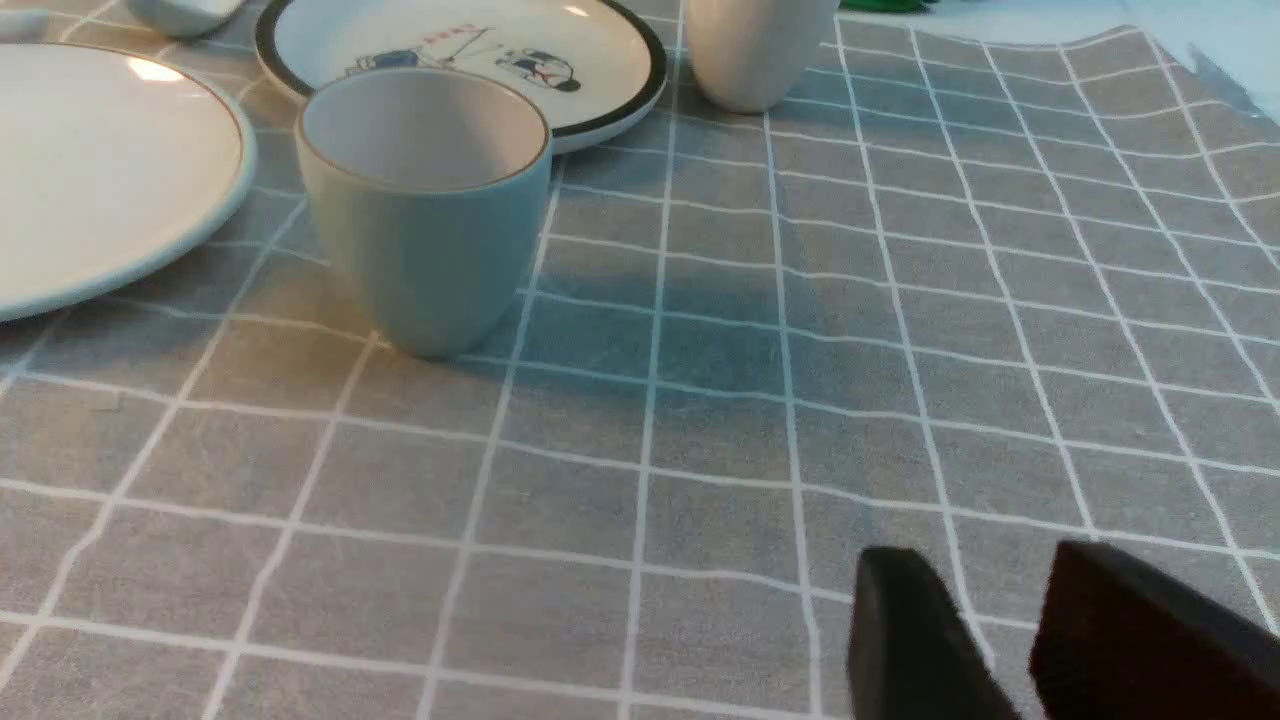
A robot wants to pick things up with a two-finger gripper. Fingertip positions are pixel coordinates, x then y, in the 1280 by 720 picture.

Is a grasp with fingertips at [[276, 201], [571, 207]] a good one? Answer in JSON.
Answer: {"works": true}

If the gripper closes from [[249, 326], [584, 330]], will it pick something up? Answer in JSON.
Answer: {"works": false, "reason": "misses"}

